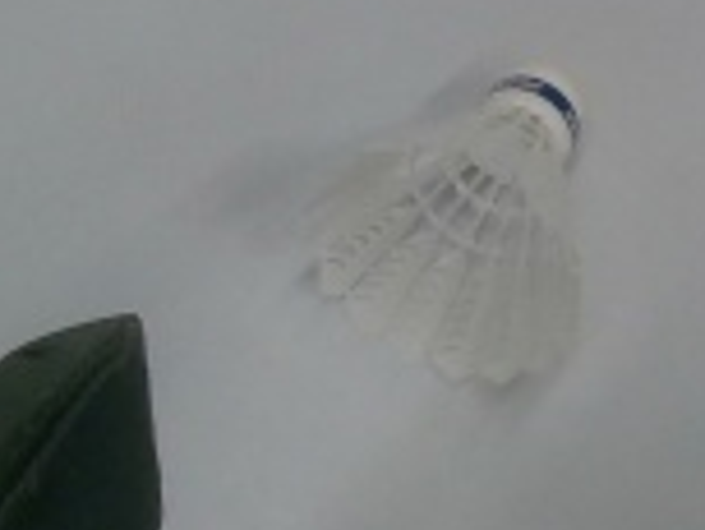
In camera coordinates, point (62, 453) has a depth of 8 cm.
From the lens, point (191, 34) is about 26 cm away.
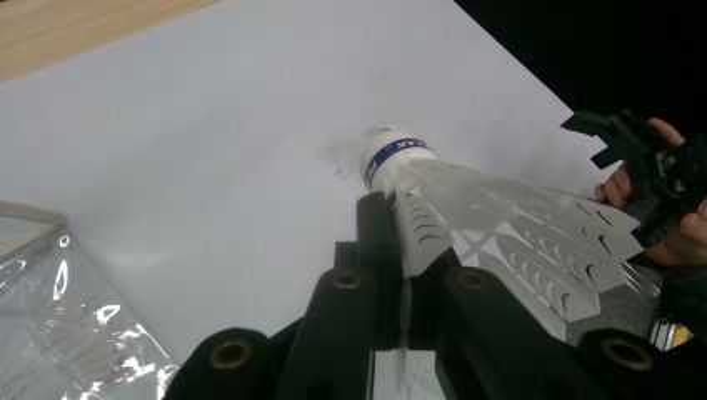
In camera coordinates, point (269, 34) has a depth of 41 cm.
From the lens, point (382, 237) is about 9 cm away.
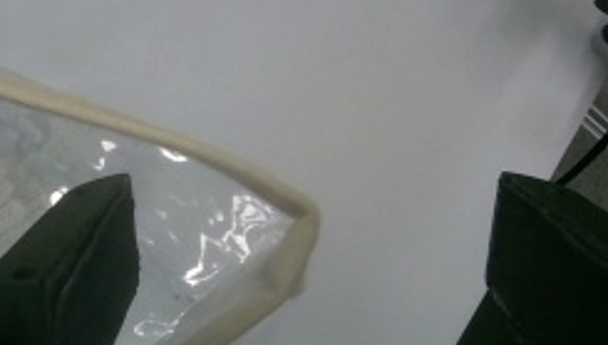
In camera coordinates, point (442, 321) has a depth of 36 cm.
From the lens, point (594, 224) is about 8 cm away.
